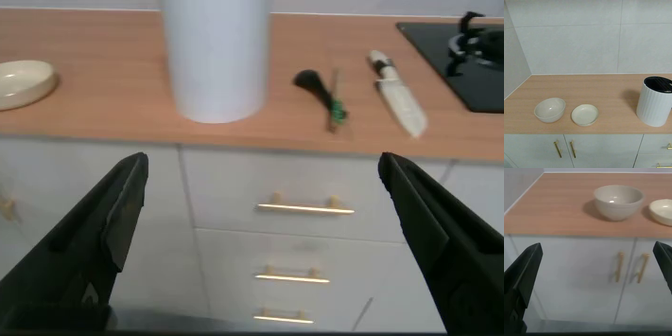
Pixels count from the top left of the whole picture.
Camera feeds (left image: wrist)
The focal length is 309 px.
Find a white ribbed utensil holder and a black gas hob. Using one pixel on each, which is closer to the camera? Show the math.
White ribbed utensil holder: at (215, 55), depth ≈ 34.9 cm
Black gas hob: at (484, 45), depth ≈ 57.6 cm
Depths: 34.9 < 57.6
Closer: white ribbed utensil holder
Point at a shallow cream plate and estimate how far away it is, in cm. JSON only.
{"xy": [4, 83], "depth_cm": 49.3}
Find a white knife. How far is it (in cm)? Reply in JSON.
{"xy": [398, 93], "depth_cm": 45.6}
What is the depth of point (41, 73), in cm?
50.1
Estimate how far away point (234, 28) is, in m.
0.337
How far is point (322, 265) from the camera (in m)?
0.608
